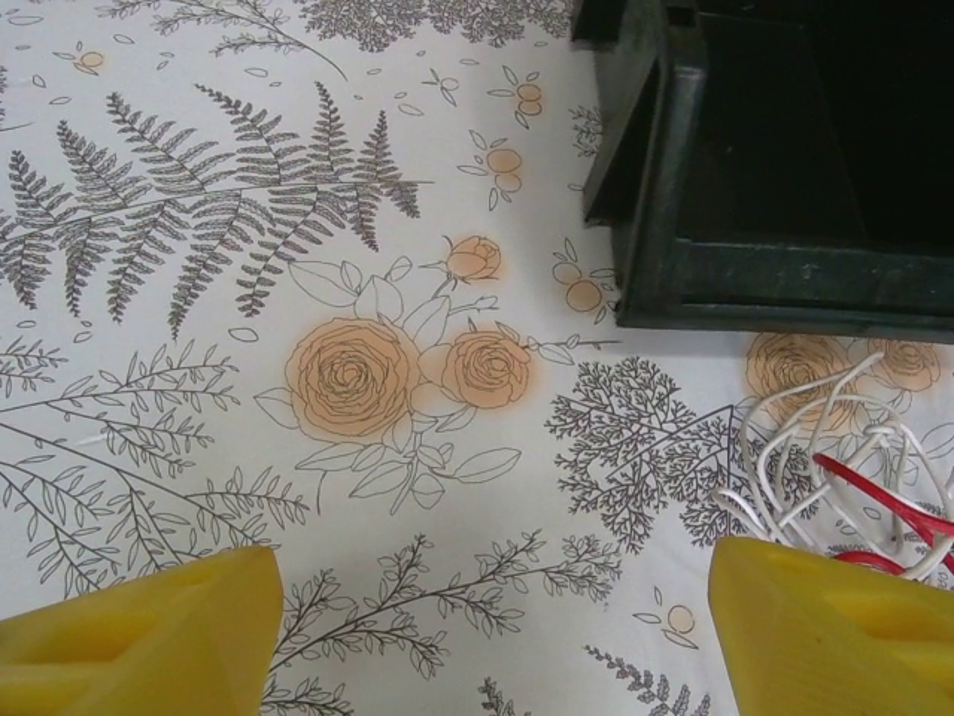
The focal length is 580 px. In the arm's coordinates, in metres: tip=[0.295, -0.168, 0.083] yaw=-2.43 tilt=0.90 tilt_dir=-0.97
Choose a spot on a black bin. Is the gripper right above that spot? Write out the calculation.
Black bin: at (775, 166)
Going straight down, the gripper lands at: (457, 594)
Offset right in the image ≈ 0.121 m
Offset up in the image ≈ 0.153 m
Image right, in the arm's axes = (cos(yaw), sin(yaw)) = (cos(-2.43), sin(-2.43)) = (-0.757, -0.653)
Image up, in the arm's axes = (-sin(yaw), cos(yaw)) = (0.653, -0.757)
Move = offset right × image right + offset up × image up = 0.121 × (-0.757, -0.653) + 0.153 × (0.653, -0.757) = (0.008, -0.195) m
Target = tip + move = (0.295, -0.168) + (0.008, -0.195) = (0.303, -0.363) m
Distance to move = √(0.008² + (-0.195)²) = 0.195 m
Lined up (within 0.02 m)? 0.195 ≥ 0.02, so no
